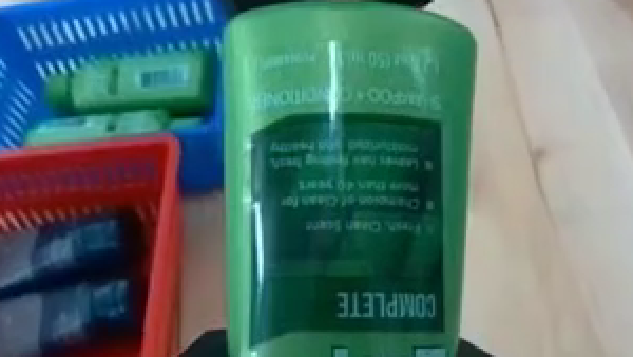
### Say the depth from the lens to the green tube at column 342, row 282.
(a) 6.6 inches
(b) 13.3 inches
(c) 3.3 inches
c

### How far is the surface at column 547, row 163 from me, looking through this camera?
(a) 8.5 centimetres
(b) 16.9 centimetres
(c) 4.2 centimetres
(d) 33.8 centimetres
d

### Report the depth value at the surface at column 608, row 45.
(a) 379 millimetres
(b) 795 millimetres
a

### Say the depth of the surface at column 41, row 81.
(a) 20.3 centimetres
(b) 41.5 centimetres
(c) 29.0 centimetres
b

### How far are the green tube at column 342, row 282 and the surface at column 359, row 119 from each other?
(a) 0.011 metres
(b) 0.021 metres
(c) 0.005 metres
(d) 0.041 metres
b

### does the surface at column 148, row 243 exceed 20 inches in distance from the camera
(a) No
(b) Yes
a

